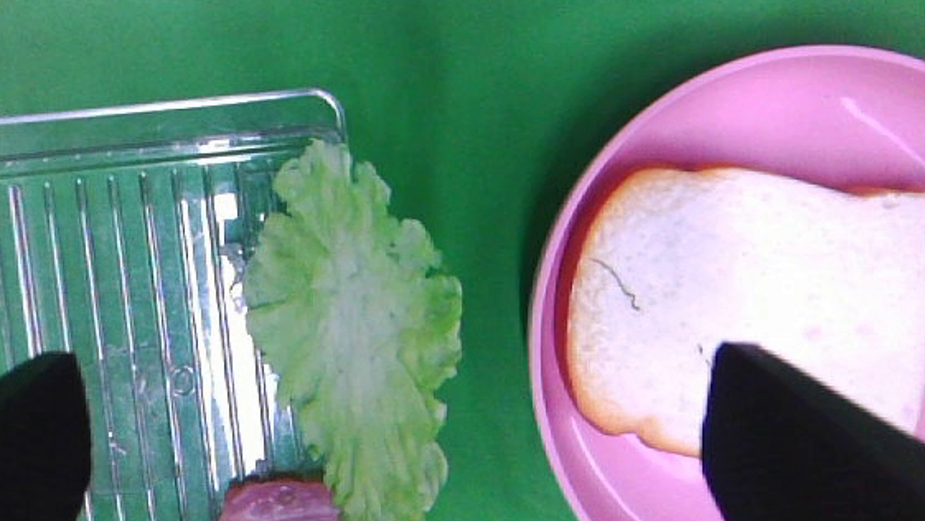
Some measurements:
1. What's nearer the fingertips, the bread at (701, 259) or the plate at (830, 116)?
bread
